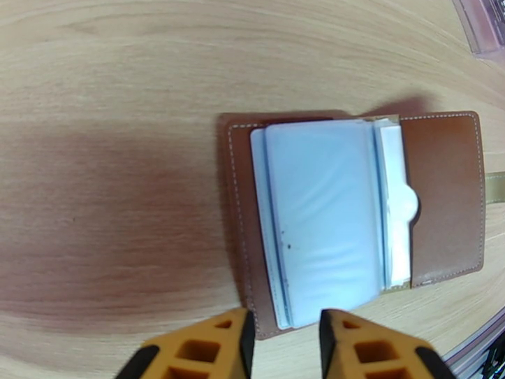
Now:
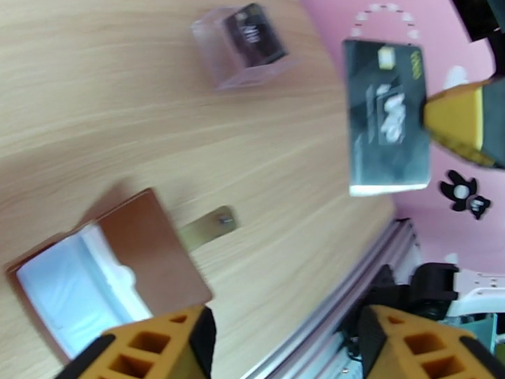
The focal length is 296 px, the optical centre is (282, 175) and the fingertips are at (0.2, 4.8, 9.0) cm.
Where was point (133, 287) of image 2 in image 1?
[409, 225]
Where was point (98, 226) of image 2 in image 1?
[398, 126]
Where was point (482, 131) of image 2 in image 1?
out of view
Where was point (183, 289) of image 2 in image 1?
[461, 247]
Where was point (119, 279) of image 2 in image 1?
[398, 204]
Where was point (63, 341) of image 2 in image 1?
[280, 271]
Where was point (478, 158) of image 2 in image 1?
out of view
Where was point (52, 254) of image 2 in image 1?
[329, 130]
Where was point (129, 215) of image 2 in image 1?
[439, 130]
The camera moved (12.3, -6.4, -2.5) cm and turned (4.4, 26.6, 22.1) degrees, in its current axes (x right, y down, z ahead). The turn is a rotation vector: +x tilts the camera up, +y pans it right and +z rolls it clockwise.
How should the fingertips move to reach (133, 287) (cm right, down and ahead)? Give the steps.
Match in image 1: (409, 225)
Lens distortion: too large to triangulate
Depth ~ 19.6 cm
Right of the camera ~ -11.7 cm
Down from the camera ~ 8.8 cm
From the fingertips = (right, down, depth) - fingertips = (-11.7, 8.8, 19.6) - (0.2, 4.8, 9.0) = (-11.9, 4.0, 10.6) cm
Would the fingertips close on that exact spot? no
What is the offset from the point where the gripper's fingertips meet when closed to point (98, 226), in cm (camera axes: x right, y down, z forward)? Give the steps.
Match in image 1: (398, 126)
Lens distortion: too large to triangulate
Depth ~ 19.1 cm
Right of the camera ~ -14.3 cm
Down from the camera ~ 4.0 cm
From the fingertips = (right, down, depth) - fingertips = (-14.3, 4.0, 19.1) - (0.2, 4.8, 9.0) = (-14.5, -0.8, 10.1) cm
Would the fingertips close on that exact spot? no
